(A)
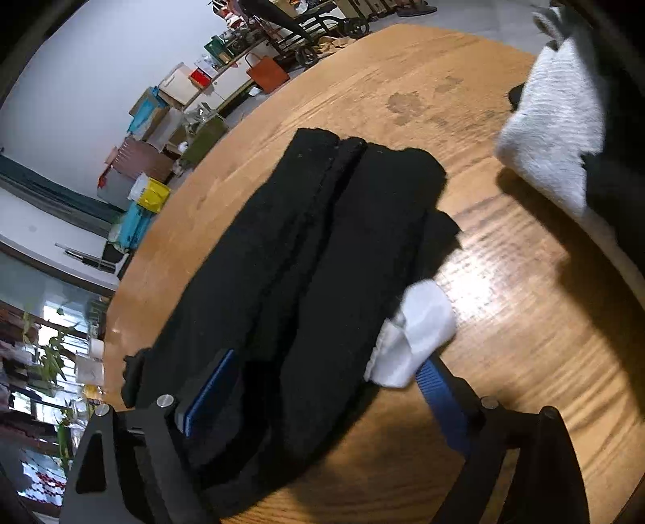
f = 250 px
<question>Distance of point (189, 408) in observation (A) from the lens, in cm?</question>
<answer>6.9 cm</answer>
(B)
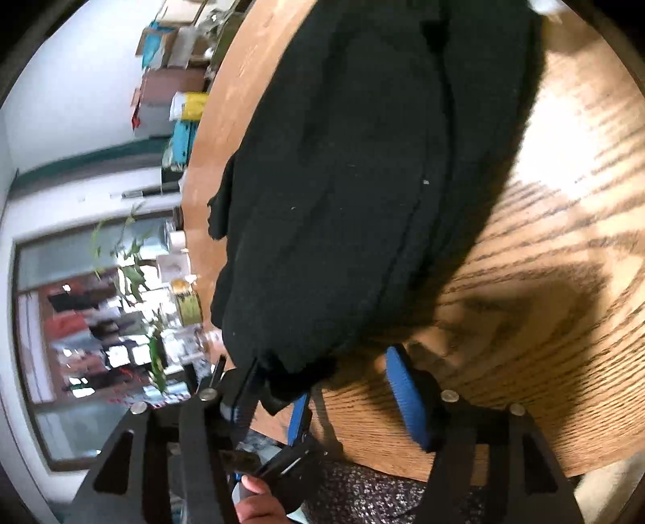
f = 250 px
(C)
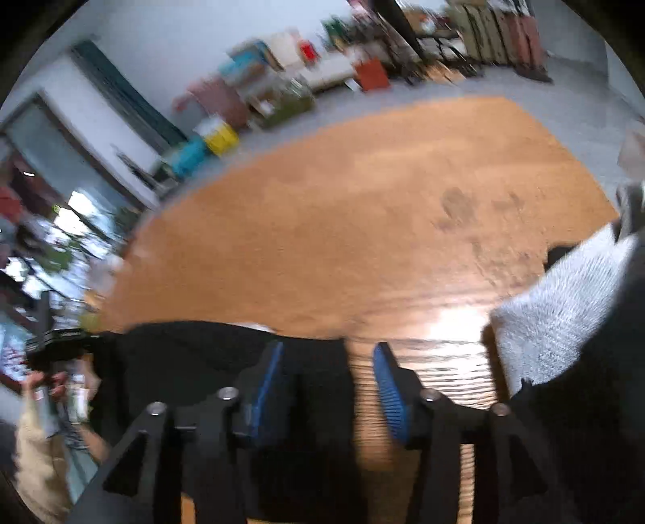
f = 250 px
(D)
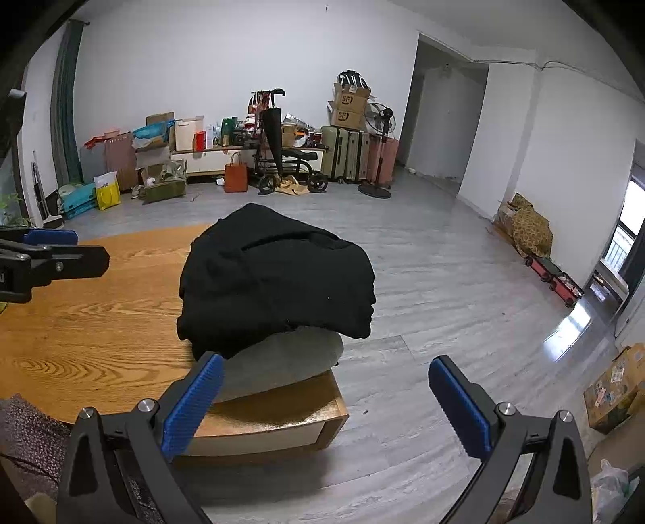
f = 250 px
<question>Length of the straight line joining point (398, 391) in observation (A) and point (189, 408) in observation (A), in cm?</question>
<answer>10.8 cm</answer>
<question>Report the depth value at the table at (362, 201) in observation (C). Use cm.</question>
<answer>28.1 cm</answer>
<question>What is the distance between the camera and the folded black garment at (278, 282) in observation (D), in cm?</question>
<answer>28.6 cm</answer>
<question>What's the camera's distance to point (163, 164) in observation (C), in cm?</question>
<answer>210.5 cm</answer>
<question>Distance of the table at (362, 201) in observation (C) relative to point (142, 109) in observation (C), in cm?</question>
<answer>309.0 cm</answer>
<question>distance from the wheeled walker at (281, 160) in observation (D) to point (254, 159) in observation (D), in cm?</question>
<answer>28.8 cm</answer>
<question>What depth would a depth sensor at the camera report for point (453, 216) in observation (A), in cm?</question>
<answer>14.2 cm</answer>
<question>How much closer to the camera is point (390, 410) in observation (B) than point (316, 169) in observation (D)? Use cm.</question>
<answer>225.4 cm</answer>
